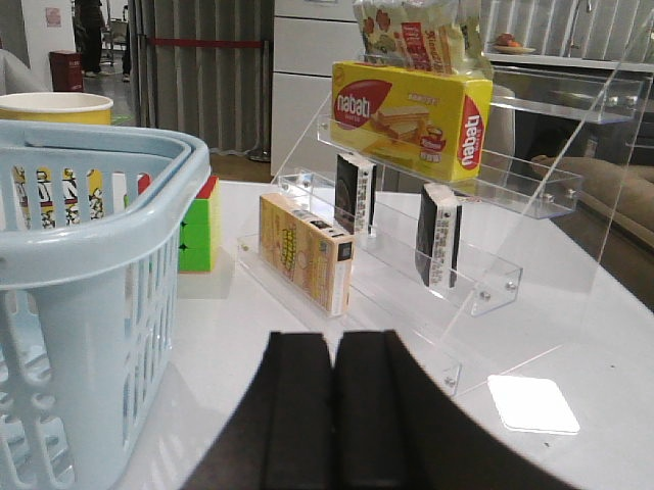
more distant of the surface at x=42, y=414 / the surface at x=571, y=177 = the surface at x=571, y=177
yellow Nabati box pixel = x=410, y=108
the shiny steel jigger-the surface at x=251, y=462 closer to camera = not in this picture
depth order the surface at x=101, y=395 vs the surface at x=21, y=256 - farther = the surface at x=101, y=395
